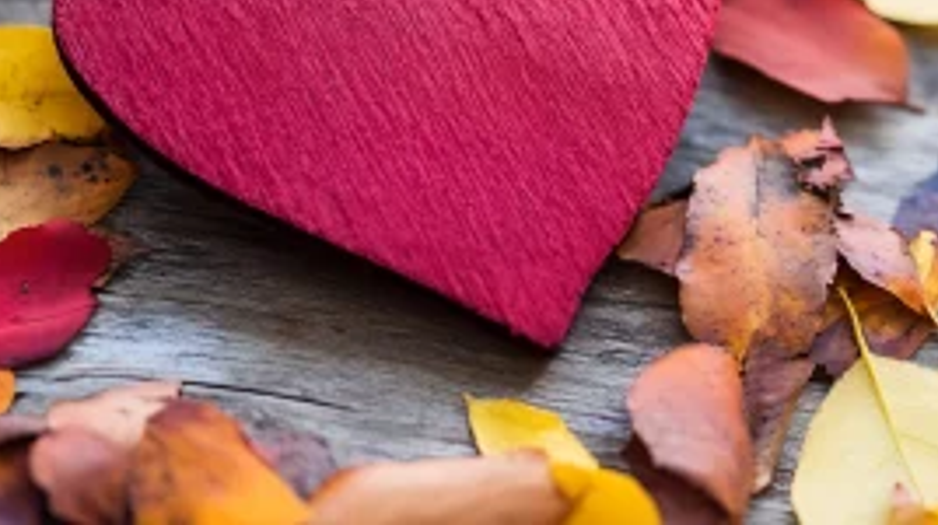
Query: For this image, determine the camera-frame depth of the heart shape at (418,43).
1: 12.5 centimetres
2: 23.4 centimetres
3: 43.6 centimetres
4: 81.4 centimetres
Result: 3: 43.6 centimetres
